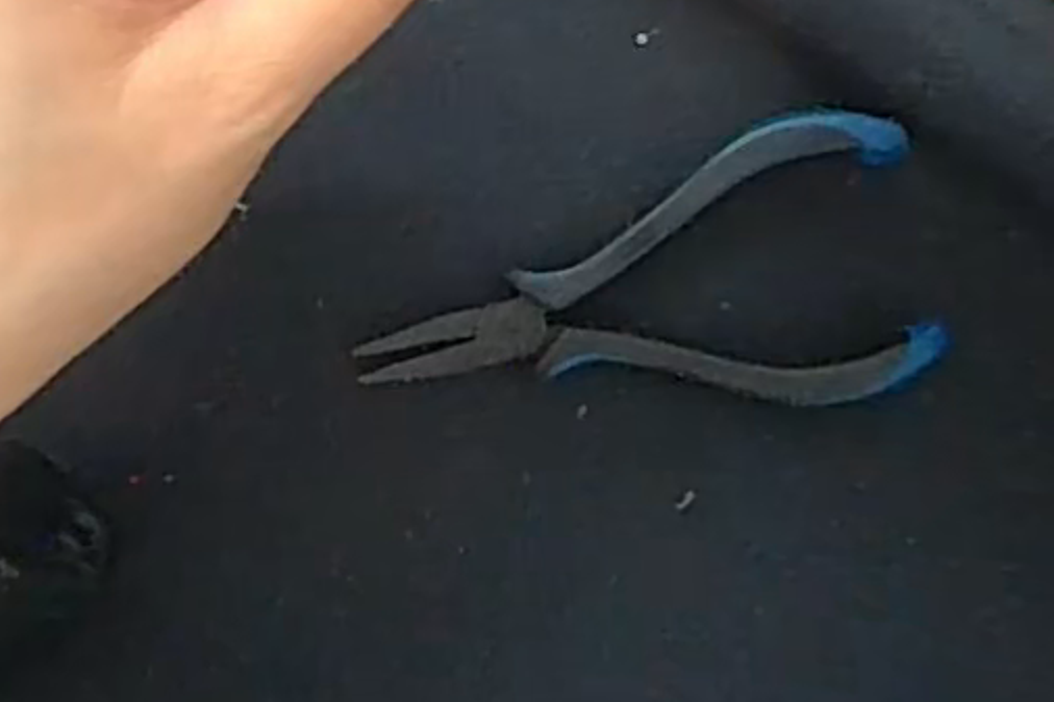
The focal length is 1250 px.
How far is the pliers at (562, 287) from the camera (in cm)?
26.8
